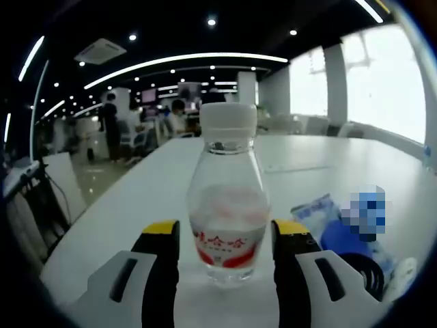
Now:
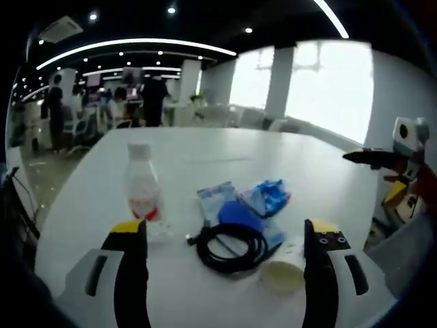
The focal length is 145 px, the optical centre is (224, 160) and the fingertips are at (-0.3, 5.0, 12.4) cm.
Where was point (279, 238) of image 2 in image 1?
[389, 264]
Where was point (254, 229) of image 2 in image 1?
[367, 257]
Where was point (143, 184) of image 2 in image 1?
[220, 199]
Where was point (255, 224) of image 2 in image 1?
[364, 249]
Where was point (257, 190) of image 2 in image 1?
[363, 206]
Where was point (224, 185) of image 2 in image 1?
[323, 199]
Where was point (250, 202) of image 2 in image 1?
[356, 221]
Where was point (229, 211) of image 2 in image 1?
[334, 234]
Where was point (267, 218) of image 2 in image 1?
[374, 240]
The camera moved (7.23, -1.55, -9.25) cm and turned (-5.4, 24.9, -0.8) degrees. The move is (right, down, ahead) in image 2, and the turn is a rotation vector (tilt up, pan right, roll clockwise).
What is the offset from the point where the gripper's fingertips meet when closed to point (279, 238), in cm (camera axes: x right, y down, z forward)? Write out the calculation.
Match in image 1: (389, 264)
Lens distortion: too large to triangulate
Estimated depth ~ 23.8 cm
Right of the camera ~ 10.8 cm
Down from the camera ~ 15.1 cm
Offset = (right, down, depth) - fingertips = (10.8, 15.1, 23.8) - (-0.3, 5.0, 12.4) = (11.1, 10.1, 11.4) cm
If I closed now, would that point be between the fingertips? no
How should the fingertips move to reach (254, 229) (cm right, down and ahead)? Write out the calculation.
Match in image 1: (367, 257)
Lens distortion: too large to triangulate
Estimated depth ~ 24.4 cm
Right of the camera ~ 5.6 cm
Down from the camera ~ 12.8 cm
Offset = (right, down, depth) - fingertips = (5.6, 12.8, 24.4) - (-0.3, 5.0, 12.4) = (5.9, 7.8, 12.0) cm
If I closed now, would that point be between the fingertips? no
